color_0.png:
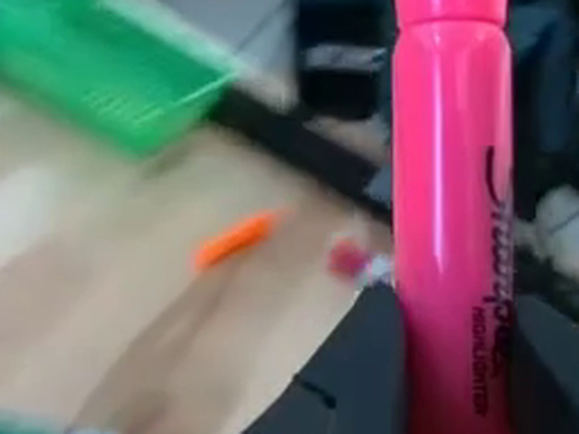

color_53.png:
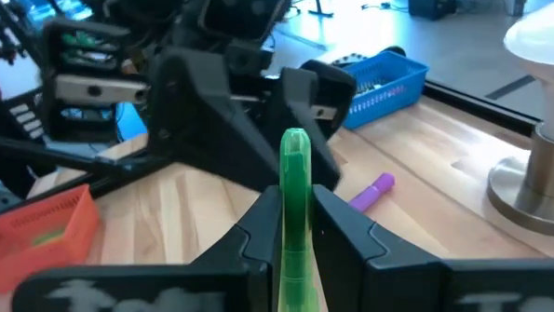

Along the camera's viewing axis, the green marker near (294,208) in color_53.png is 9.9 cm out.
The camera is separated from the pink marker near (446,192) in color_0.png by 9.0 cm.
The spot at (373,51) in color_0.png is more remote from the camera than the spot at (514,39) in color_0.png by 6.6 cm.
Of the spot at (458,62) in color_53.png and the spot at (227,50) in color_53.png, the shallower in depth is the spot at (227,50) in color_53.png.
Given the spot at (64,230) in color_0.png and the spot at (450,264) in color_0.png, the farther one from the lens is the spot at (64,230) in color_0.png.
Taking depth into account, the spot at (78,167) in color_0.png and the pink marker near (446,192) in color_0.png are 41.1 cm apart.
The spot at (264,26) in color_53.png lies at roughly 18.3 cm from the camera.
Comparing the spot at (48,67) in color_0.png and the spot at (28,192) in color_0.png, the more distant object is the spot at (48,67) in color_0.png.
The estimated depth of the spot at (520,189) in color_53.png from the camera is 29.1 cm.
